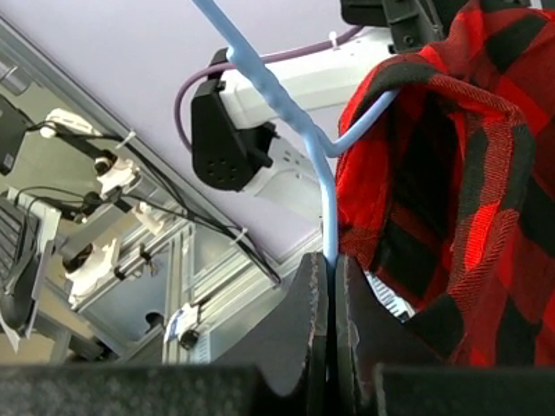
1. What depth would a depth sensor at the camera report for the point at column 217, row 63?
563 mm.
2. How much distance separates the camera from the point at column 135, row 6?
778 mm.
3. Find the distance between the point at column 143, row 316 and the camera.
3069 mm.
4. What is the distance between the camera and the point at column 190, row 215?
976 mm.
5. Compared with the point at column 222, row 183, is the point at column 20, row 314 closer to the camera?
No.
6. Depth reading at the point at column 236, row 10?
786 mm.
